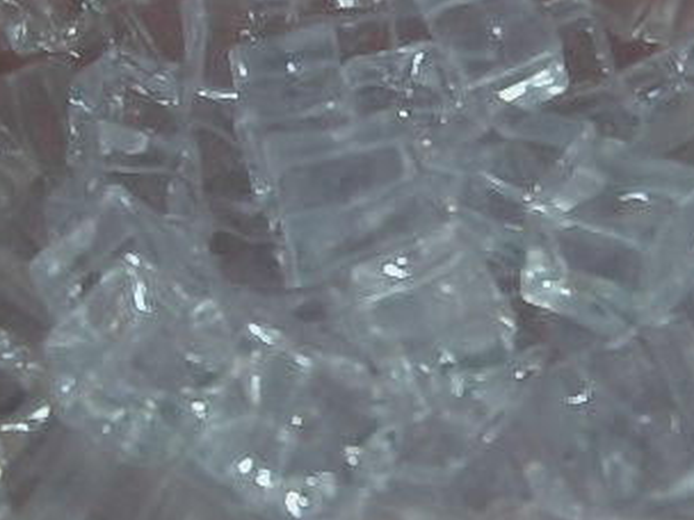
Check whether the distance from the camera to pixel <327, 466> exceeds 0.23 meters.
Nope

Depth to pixel <55, 309>, please. In m, please. Reply in plain English.
The depth of pixel <55, 309> is 0.149 meters.

Which is farther away in this picture, pixel <567, 51> or pixel <345, 356>? Reply in plain English.
Looking at pixel <567, 51> and pixel <345, 356>, the one further back is pixel <567, 51>.

What depth would a depth sensor at the camera report for pixel <489, 53>? In m, please. Reply in plain English.
The distance between the camera and pixel <489, 53> comes out to 0.190 meters.

For my depth test, please say which of pixel <460, 455> and pixel <396, 192> is the farther object. Reply in plain English.
Seen from the camera, of pixel <460, 455> and pixel <396, 192> the further one is pixel <396, 192>.

How far is pixel <327, 466> located from pixel <396, 192>? In m, please. Reply in plain English.
distance from pixel <327, 466> to pixel <396, 192> is roughly 0.056 meters

What distance is there between pixel <345, 356> and pixel <567, 51>? In m, please. Reply in plain English.
The segment joining pixel <345, 356> and pixel <567, 51> has a length of 0.090 meters.

How far apart, point to point, are pixel <460, 455> and pixel <489, 53>? In m, please. Reply in plain English.
As the crow flies, pixel <460, 455> to pixel <489, 53> is 0.082 meters.

